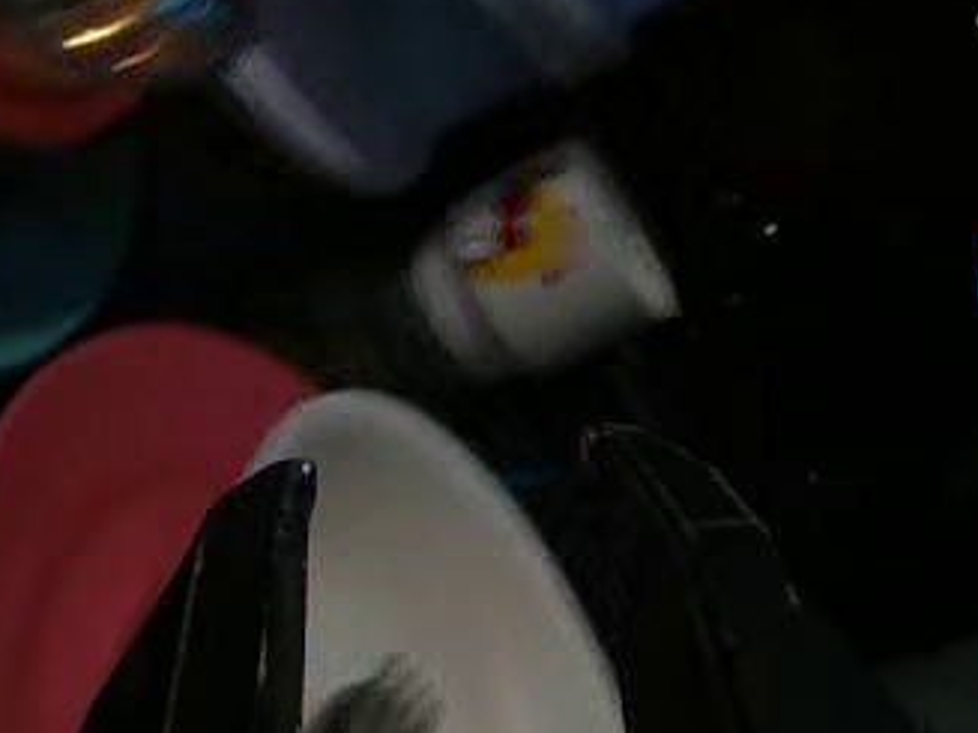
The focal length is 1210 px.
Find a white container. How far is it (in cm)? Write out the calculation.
Location: (539, 270)
Endpoints: (427, 325), (639, 219)
Span in the image = √((639 - 427)² + (325 - 219)²) = 237 px
Real span ≈ 9.4 cm
Depth = focal length × real span / span in the image = 1210 × 9.4 / 237 = 48.0 cm
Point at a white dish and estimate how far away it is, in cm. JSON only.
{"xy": [474, 569], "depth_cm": 27.3}
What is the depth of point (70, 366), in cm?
23.7
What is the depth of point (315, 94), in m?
0.425
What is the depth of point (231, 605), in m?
0.086
